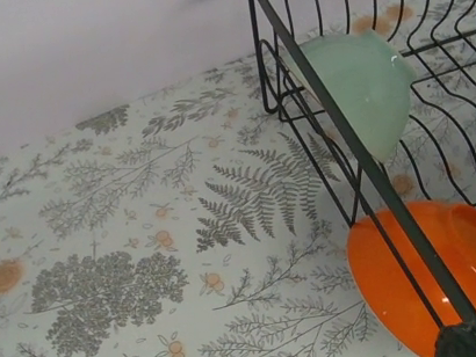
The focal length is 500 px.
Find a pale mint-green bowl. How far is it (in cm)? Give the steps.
Pixel: (367, 75)
Edge pixels: (338, 35), (403, 128)
Apparent span = sqrt((403 - 338)^2 + (128 - 35)^2) = 113 px
Real span ≈ 8.6 cm
Depth = focal length * real span / apparent span = 500 * 8.6 / 113 = 38.1 cm
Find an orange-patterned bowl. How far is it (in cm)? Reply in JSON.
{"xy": [469, 238], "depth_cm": 29.7}
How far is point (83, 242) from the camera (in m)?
0.443
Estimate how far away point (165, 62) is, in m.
0.515
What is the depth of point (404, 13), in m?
0.557
